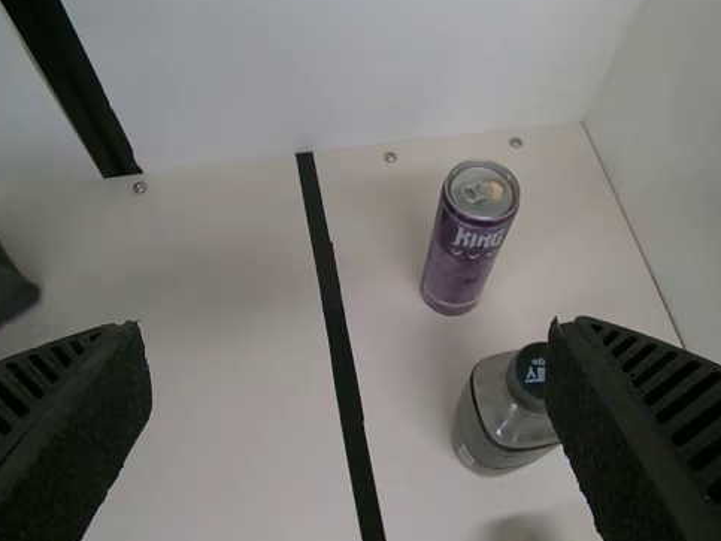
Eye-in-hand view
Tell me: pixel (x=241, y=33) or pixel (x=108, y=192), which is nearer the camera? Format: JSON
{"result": "pixel (x=241, y=33)"}

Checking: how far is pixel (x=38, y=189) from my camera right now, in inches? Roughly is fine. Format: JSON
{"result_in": 24}

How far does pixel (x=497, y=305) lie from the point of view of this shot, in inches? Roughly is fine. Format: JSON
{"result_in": 21}

